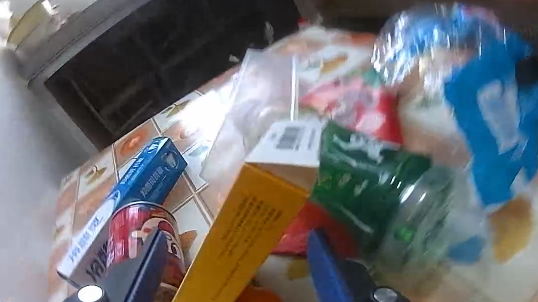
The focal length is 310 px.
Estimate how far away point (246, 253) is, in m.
0.128
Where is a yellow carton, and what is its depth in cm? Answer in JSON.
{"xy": [273, 184], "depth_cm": 11.0}
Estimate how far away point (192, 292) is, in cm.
14.7
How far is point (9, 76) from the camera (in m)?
0.789
